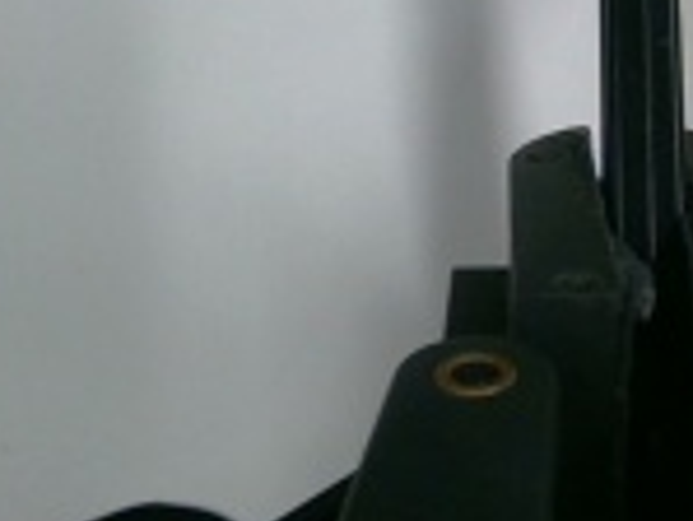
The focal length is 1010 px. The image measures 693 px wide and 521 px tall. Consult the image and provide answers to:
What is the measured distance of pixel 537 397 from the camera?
69mm

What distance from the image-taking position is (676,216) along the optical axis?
3.57 inches

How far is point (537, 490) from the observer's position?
0.198 feet

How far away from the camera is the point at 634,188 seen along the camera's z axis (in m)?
0.092

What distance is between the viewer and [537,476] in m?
0.061

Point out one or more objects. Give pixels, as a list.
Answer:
- lid (262, 72)

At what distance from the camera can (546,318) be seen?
0.078 meters
